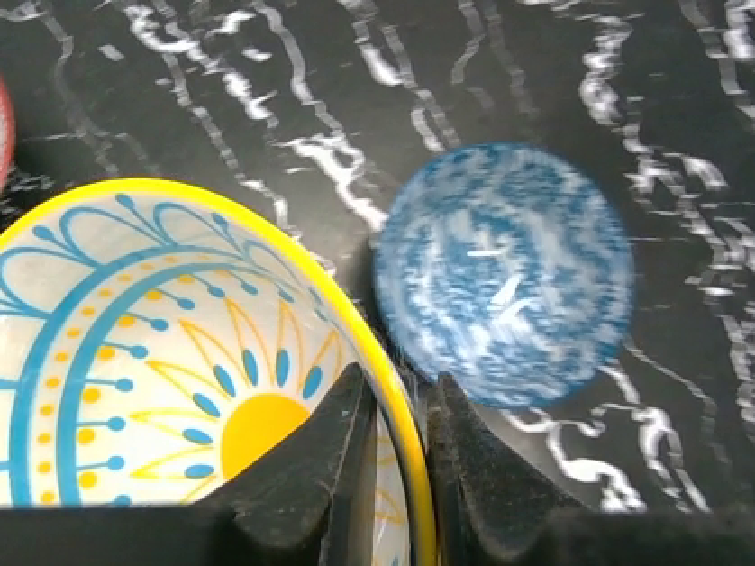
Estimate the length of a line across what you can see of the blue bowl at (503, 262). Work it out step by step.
Physical size: about 11.7 cm
Opposite edges: (389, 218), (624, 331)
Size in the image = sqrt((624 - 389)^2 + (331 - 218)^2) = 261 px
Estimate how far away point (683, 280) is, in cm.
39.4
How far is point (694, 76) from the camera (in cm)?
41.6
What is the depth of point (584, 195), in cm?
32.7
